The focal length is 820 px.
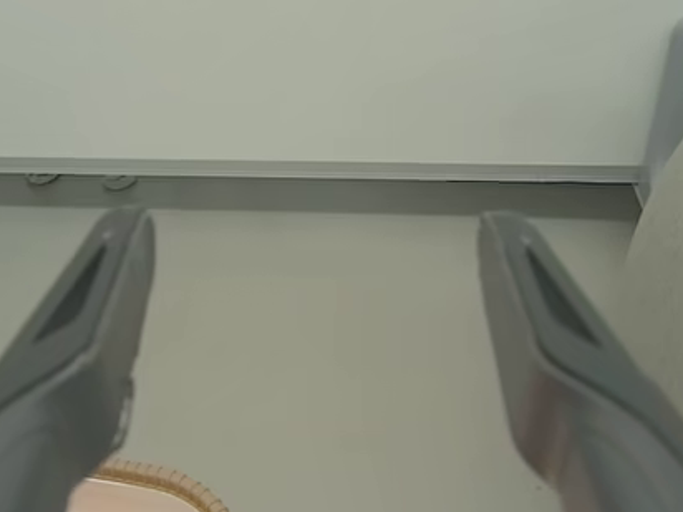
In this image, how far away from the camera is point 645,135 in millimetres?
774

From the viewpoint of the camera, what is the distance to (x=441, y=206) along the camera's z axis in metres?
0.87

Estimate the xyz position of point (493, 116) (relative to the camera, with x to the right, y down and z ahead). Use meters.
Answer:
(0.142, -0.131, 0.768)

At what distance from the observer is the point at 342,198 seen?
885mm

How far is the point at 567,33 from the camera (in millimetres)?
710

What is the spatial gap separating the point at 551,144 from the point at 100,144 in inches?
17.64

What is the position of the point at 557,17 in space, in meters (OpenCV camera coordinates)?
(0.187, -0.207, 0.701)

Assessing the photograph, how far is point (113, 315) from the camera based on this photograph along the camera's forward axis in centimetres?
9.3

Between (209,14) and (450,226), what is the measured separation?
0.32 m

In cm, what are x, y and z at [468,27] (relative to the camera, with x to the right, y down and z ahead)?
(11.2, -20.2, 71.1)

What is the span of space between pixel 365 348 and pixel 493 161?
8.90 inches

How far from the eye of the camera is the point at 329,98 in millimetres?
764

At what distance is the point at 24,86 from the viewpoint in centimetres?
77.4

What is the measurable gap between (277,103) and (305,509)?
1.203 ft

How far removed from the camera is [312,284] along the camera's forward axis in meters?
0.79

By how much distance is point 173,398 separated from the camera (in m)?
0.69

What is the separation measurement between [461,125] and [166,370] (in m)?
0.35

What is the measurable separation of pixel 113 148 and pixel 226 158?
11.8cm
